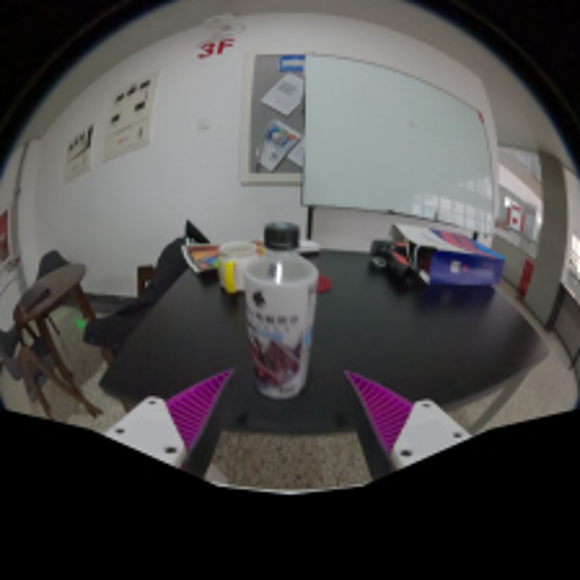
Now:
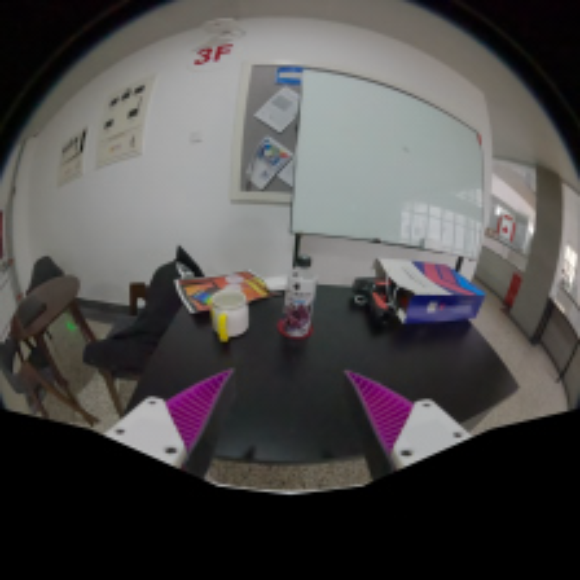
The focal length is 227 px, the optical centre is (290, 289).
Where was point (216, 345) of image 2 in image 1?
[222, 300]
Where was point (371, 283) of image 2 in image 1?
[390, 244]
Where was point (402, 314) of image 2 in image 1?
[425, 276]
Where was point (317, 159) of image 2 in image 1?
[325, 133]
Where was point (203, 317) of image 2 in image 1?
[210, 276]
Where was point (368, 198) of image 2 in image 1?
[380, 170]
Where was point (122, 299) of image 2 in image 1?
[132, 290]
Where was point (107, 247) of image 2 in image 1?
[116, 238]
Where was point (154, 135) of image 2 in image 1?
[161, 125]
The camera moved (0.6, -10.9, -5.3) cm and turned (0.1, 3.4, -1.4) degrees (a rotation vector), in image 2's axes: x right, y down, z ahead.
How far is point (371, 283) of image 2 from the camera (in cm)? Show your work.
In image 1: (390, 244)
Lens distortion: too large to triangulate
Depth ≈ 70.8 cm
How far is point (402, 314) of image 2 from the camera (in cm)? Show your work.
In image 1: (425, 276)
Lens distortion: too large to triangulate
Depth ≈ 63.5 cm
